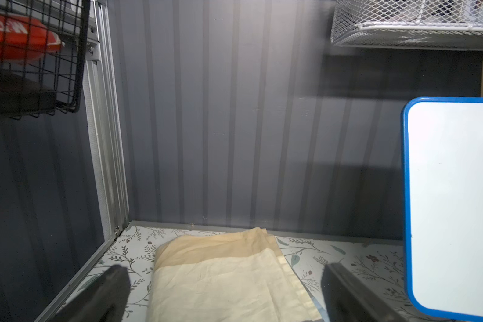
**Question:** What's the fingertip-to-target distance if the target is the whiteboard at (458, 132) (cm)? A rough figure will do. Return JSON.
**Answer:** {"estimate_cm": 30}

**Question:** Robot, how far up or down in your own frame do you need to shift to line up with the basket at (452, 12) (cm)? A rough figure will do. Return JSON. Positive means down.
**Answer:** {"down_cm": -13}

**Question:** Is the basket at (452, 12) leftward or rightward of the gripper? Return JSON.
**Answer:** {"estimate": "right"}

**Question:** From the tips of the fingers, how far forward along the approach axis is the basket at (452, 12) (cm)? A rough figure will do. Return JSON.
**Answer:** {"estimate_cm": 25}

